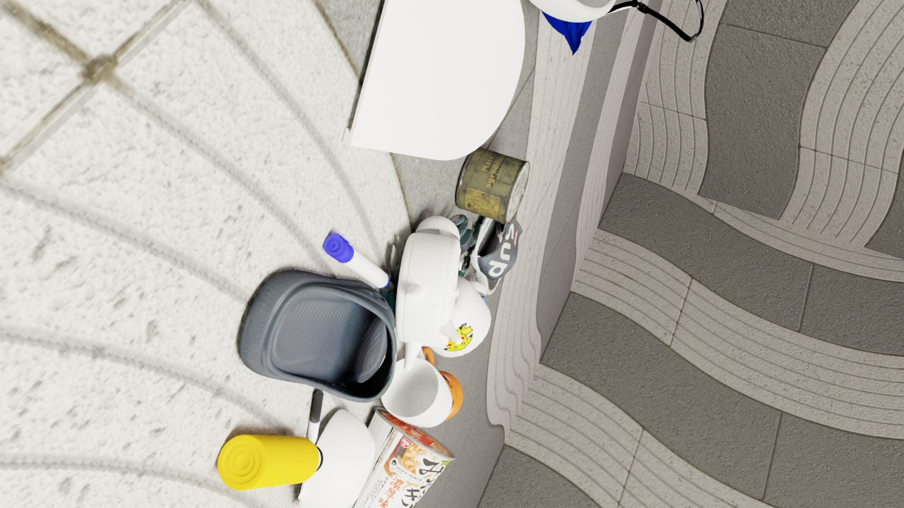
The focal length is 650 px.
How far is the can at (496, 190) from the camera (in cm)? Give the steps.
Edge pixels: (502, 153), (481, 216)
True size ≈ 8.9 cm
Size in pixels = sqrt((502 - 481)^2 + (216 - 153)^2) = 66 px
Depth = focal length * true size / size in pixels = 650 * 8.9 / 66 = 87.7 cm
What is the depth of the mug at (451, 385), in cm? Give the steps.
Edge pixels: (426, 347), (450, 418)
True size ≈ 11.3 cm
Size in pixels = sqrt((450 - 426)^2 + (418 - 347)^2) = 75 px
Depth = focal length * true size / size in pixels = 650 * 11.3 / 75 = 97.9 cm
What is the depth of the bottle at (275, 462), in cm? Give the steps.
Edge pixels: (216, 465), (320, 453)
True size ≈ 9.4 cm
Size in pixels = sqrt((320 - 216)^2 + (465 - 453)^2) = 105 px
Depth = focal length * true size / size in pixels = 650 * 9.4 / 105 = 58.2 cm
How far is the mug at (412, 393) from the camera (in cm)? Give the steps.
Edge pixels: (396, 361), (443, 422)
True size ≈ 10.3 cm
Size in pixels = sqrt((443 - 396)^2 + (422 - 361)^2) = 77 px
Depth = focal length * true size / size in pixels = 650 * 10.3 / 77 = 86.9 cm
